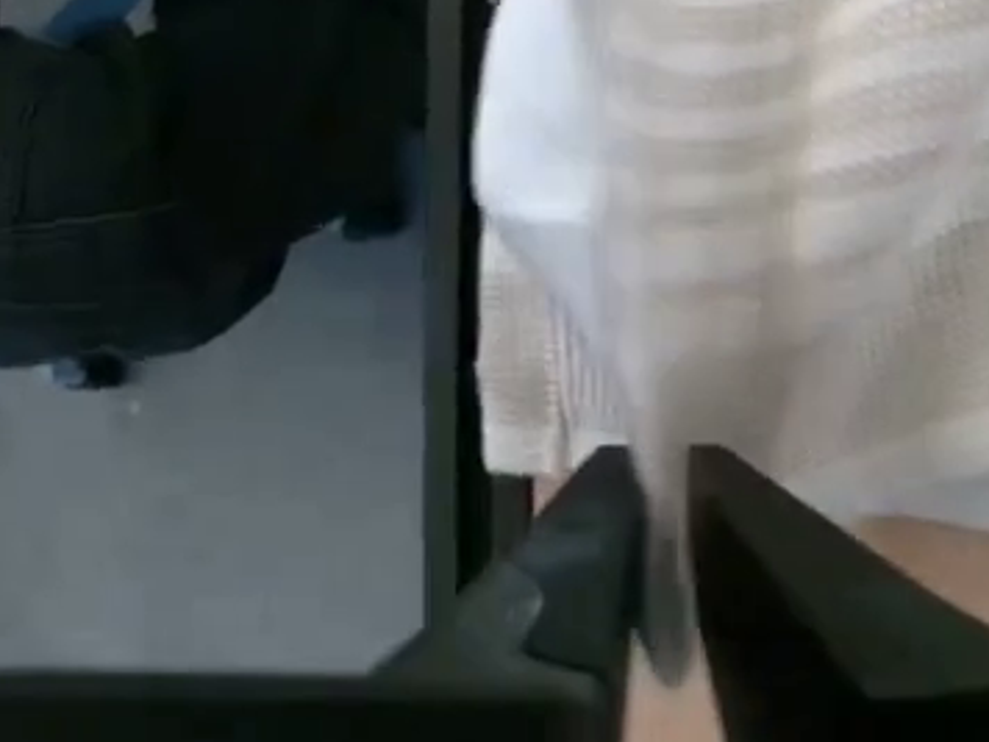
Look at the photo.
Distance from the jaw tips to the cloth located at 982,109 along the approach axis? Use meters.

Still 0.017 m.

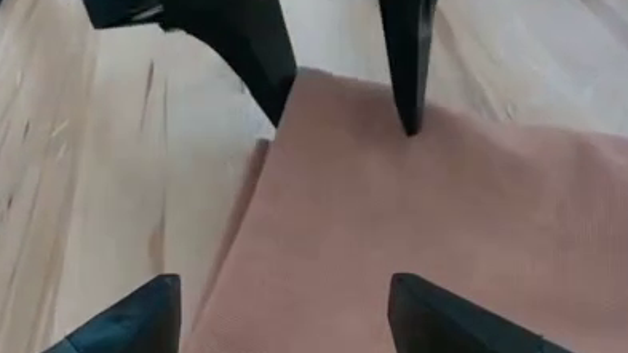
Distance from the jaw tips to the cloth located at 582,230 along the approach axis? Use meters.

Still 0.107 m.

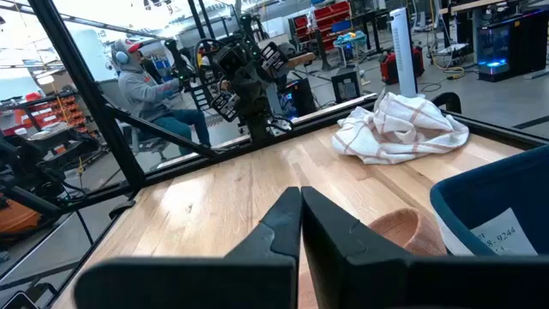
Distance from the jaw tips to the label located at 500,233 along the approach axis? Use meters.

Still 0.059 m.

